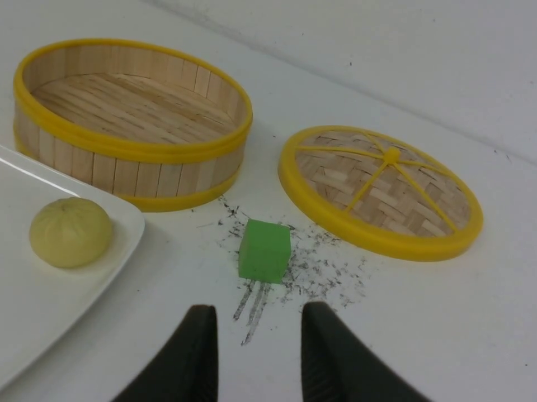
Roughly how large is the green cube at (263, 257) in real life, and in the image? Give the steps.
True size ≈ 4.6 cm
Edge pixels: (259, 280), (271, 223)
Apparent size = √((271 − 259)² + (280 − 223)²) = 58 px
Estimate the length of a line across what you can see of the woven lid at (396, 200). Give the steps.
True size ≈ 20.9 cm
Edge pixels: (282, 152), (477, 235)
Apparent size = √((477 − 282)² + (235 − 152)²) = 212 px
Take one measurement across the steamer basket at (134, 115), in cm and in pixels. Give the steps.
True size ≈ 22.1 cm
Edge pixels: (20, 63), (239, 167)
Apparent size = √((239 − 20)² + (167 − 63)²) = 242 px
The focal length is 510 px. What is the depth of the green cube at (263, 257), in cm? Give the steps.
Distance from the camera = focal length × true size ÷ apparent size = 510 × 4.6 ÷ 58 = 40.4 cm
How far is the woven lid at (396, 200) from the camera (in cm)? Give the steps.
Distance from the camera = focal length × true size ÷ apparent size = 510 × 20.9 ÷ 212 = 50.3 cm
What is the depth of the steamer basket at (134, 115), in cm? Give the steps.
Distance from the camera = focal length × true size ÷ apparent size = 510 × 22.1 ÷ 242 = 46.6 cm
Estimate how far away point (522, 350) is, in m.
0.41
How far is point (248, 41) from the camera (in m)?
0.84
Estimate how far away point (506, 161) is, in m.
0.69
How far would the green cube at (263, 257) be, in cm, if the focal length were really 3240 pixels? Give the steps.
Distance from the camera = focal length × true size ÷ apparent size = 3240 × 4.6 ÷ 58 = 257.0 cm
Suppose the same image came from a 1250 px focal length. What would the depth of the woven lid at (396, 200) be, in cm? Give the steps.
Distance from the camera = focal length × true size ÷ apparent size = 1250 × 20.9 ÷ 212 = 123.2 cm
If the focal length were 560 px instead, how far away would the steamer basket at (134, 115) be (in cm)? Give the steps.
Distance from the camera = focal length × true size ÷ apparent size = 560 × 22.1 ÷ 242 = 51.1 cm
